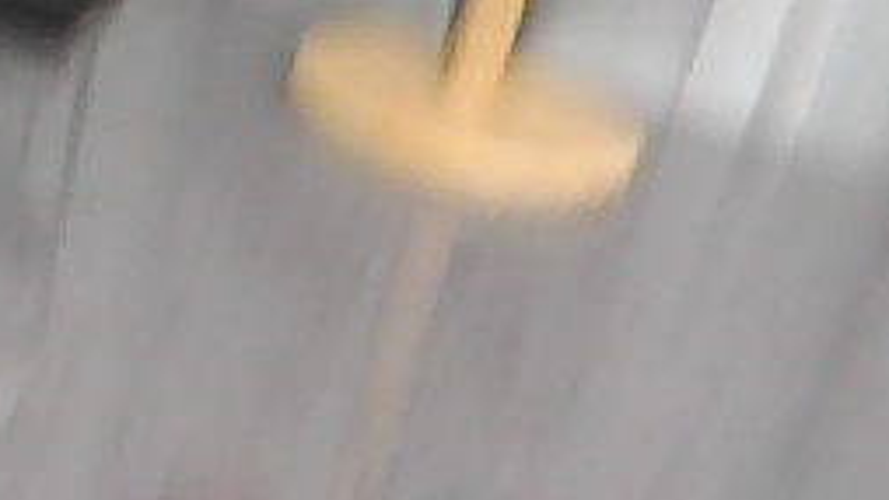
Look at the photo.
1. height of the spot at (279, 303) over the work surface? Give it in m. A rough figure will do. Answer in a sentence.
Its height is 0.00m.
